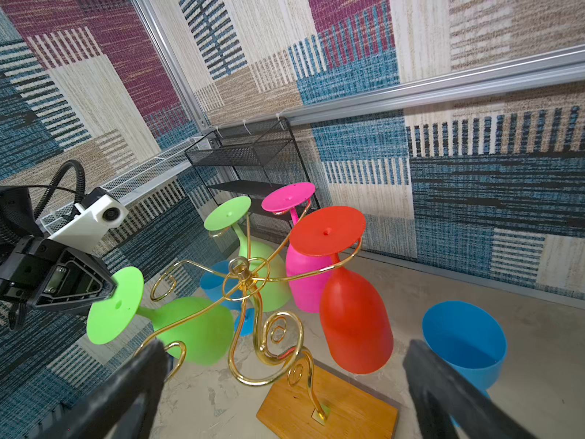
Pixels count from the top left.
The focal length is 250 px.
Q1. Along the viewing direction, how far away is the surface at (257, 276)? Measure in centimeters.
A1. 26.6 centimeters.

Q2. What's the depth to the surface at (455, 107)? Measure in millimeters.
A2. 408 millimeters.

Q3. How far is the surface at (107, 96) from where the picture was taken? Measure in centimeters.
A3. 64.5 centimeters.

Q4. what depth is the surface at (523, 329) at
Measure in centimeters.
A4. 43.2 centimeters.

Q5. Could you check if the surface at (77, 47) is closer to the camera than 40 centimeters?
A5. Nope.

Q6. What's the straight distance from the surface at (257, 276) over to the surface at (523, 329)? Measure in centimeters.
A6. 47.4 centimeters.

